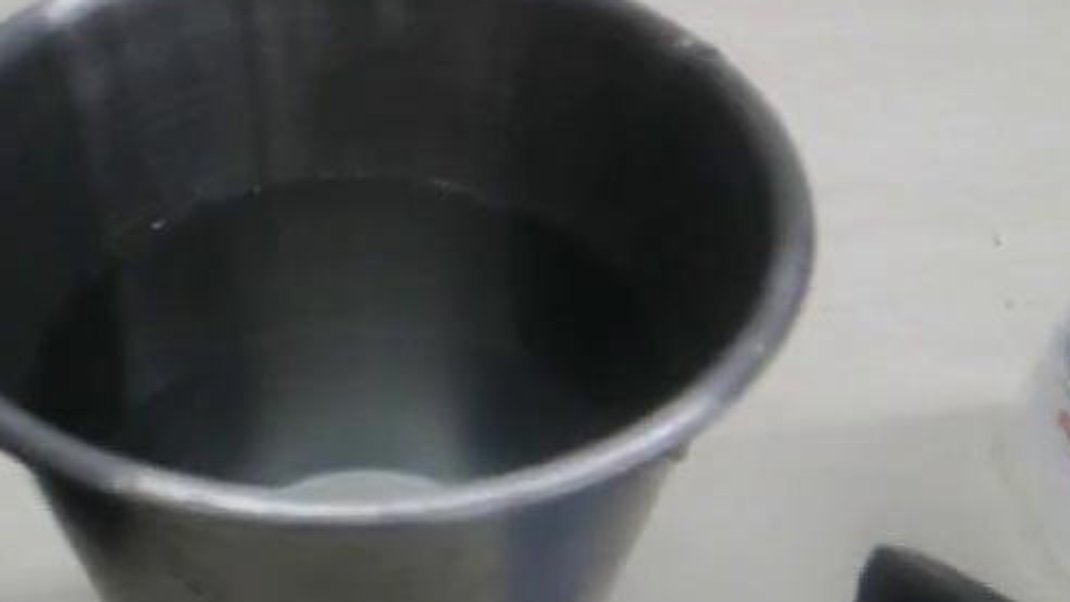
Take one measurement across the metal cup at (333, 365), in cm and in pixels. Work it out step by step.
Actual size ≈ 8.3 cm
Edge pixels: (76, 547), (740, 78)
Size in pixels = √((740 − 76)² + (547 − 78)²) = 813 px
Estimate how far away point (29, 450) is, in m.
0.083
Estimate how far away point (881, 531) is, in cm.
22.4
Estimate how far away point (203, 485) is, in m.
0.081
